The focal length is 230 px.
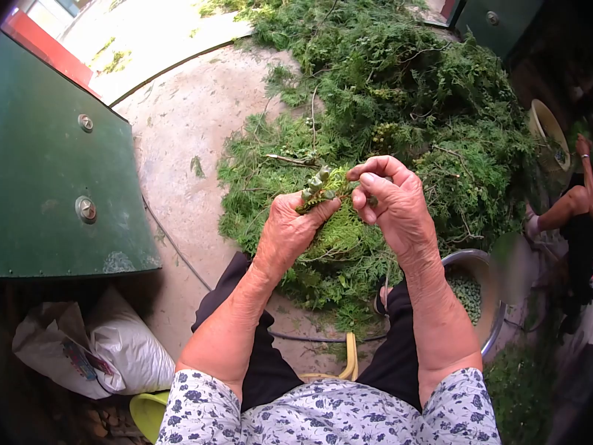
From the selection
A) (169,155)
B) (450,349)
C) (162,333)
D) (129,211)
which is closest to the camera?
(450,349)

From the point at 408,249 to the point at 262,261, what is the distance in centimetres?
16.4

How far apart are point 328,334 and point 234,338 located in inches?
22.02

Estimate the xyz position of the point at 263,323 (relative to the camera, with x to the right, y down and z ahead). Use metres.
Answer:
(-0.059, 0.184, 0.387)

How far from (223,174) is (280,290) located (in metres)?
0.46

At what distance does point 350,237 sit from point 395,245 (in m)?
0.39

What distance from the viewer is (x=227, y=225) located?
756mm

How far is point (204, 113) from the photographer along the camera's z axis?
83.7 cm

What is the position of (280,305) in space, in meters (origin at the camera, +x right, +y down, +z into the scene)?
(-0.054, 0.281, 0.734)

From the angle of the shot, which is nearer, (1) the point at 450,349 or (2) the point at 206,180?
(1) the point at 450,349

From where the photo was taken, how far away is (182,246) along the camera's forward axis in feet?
2.59

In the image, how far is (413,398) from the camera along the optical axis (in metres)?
0.25

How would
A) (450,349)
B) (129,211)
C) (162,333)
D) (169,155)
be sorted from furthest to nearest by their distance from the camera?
(169,155)
(162,333)
(129,211)
(450,349)

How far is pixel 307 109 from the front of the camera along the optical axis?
0.77m

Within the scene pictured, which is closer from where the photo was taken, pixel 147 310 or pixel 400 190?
pixel 400 190

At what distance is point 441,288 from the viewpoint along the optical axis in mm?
220

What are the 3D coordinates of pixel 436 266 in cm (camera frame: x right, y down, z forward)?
(15.9, 4.9, 21.9)

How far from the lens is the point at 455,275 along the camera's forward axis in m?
0.65

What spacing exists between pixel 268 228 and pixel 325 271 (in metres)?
0.48

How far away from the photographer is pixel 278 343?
72.1 cm

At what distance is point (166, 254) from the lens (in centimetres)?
78.8

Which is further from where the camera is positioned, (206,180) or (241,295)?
(206,180)

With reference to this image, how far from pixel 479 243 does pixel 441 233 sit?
168 mm
